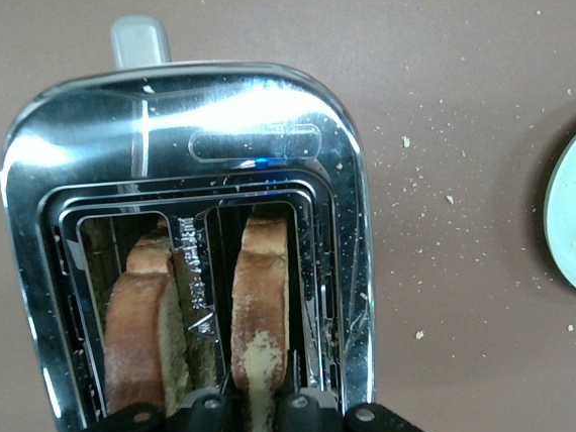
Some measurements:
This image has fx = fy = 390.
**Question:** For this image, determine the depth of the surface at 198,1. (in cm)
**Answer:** It's roughly 30.4 cm from the lens.

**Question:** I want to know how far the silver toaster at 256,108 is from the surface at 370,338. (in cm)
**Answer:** ~11.0 cm

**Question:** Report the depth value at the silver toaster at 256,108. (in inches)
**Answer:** I'd say 5.8 in.

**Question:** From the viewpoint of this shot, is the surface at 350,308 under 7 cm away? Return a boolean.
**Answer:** False

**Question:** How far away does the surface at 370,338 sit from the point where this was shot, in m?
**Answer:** Somewhere near 0.174 m.

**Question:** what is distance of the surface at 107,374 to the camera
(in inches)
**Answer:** Looks like 5.1 in.

